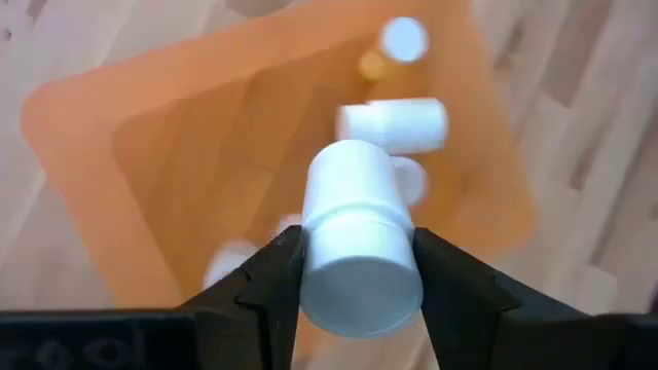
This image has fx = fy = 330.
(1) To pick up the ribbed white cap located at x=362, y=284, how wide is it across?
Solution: Approximately 3.2 cm.
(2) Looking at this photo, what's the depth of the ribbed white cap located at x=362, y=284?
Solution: Around 9.5 cm.
